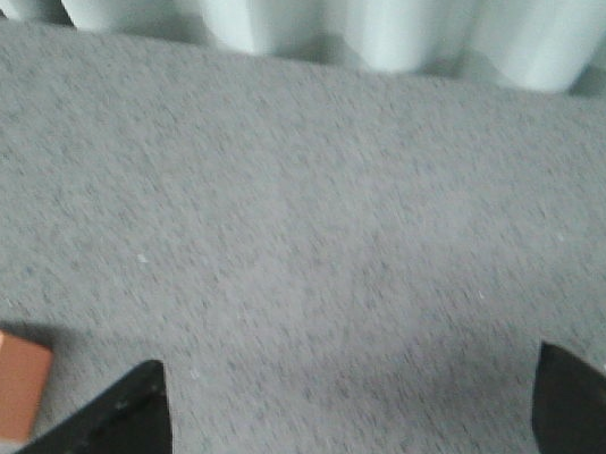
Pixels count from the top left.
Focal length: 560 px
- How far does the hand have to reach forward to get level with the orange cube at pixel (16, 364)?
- 18.6 centimeters
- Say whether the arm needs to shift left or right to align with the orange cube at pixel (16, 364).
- left
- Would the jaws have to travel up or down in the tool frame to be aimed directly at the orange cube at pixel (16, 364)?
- down
